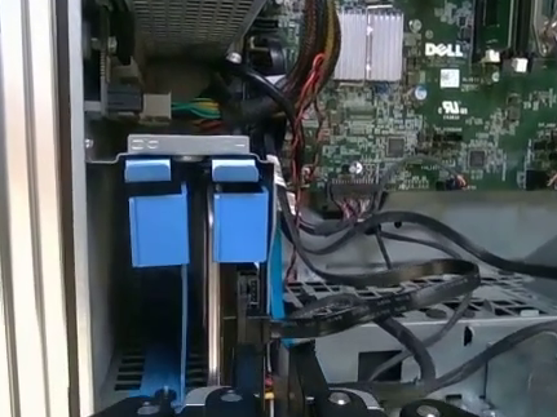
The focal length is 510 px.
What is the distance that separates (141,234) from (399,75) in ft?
0.707

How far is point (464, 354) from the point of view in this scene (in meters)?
0.278

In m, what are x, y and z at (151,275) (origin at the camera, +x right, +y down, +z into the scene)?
(-0.076, 0.040, 0.302)

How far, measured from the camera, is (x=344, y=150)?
0.334 metres

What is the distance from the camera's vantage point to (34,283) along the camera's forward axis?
1.032 feet

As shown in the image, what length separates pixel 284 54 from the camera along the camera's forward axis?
0.308m

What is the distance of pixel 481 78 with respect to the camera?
0.348 m

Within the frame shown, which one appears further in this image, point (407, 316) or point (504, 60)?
point (504, 60)

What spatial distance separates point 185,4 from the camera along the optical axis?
0.190 meters

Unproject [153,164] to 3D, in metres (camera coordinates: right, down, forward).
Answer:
(-0.044, -0.015, 0.177)

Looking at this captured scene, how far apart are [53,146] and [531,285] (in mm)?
311

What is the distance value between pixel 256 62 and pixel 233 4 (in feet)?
0.353

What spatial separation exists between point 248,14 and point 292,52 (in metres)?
0.106

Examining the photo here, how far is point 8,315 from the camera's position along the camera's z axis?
31.3 centimetres

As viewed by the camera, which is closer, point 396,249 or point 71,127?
point 71,127

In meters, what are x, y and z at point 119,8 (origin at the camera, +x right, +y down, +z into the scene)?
(-0.060, -0.076, 0.189)

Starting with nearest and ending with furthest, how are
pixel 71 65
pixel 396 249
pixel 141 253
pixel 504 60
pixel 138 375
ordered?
pixel 71 65 < pixel 141 253 < pixel 138 375 < pixel 504 60 < pixel 396 249

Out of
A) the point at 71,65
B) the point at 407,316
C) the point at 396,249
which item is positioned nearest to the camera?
the point at 71,65

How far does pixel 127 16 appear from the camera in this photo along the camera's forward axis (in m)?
0.197

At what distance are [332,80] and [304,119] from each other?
0.030 m

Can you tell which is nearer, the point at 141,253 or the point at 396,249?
the point at 141,253

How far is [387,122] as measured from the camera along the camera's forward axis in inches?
13.30

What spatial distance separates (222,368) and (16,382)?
197 millimetres
